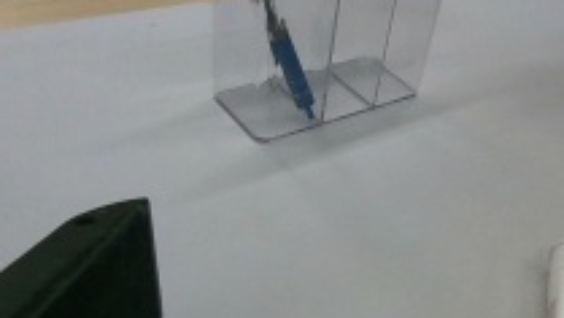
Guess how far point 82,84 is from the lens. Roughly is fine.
374 mm
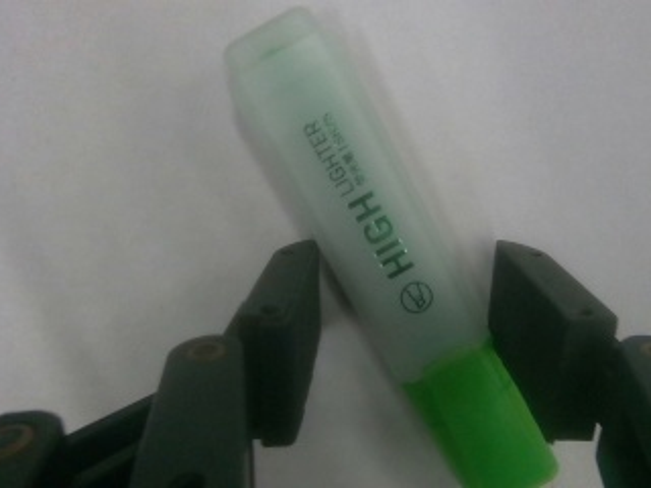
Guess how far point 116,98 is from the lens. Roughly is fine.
106 mm
